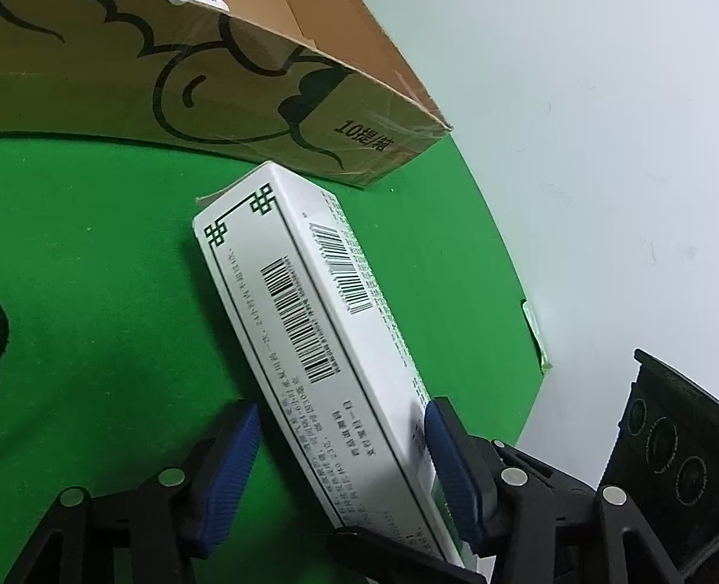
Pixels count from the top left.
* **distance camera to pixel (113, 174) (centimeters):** 10.7
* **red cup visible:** no
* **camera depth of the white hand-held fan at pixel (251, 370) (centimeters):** not visible
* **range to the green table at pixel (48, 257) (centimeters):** 8.0
